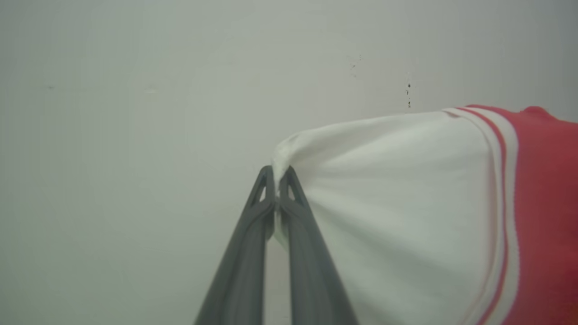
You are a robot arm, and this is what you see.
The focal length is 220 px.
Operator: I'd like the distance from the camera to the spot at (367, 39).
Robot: Looks like 44.8 cm.
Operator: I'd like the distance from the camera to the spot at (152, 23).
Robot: Looks like 36.9 cm.
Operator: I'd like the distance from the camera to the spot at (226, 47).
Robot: Looks like 40.7 cm.
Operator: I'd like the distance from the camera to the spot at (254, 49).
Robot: Looks like 41.0 cm.
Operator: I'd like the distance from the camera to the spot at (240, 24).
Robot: Looks like 40.5 cm.
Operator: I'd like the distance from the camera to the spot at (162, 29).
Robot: Looks like 37.6 cm.
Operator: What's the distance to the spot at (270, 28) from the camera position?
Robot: 41.3 cm, roughly.
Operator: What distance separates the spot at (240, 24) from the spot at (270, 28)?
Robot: ~5.5 cm
